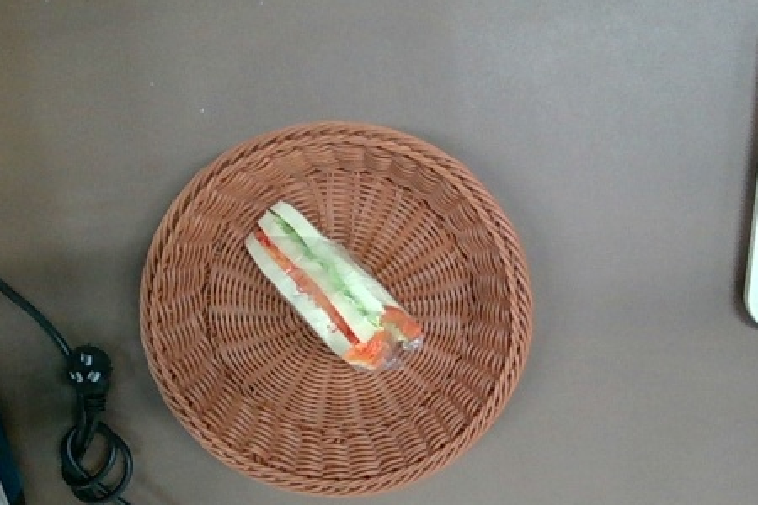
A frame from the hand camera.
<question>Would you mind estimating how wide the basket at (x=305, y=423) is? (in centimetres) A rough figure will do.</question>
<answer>29 centimetres wide.</answer>
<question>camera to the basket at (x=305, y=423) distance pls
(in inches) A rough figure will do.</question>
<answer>I'd estimate 22 inches.</answer>
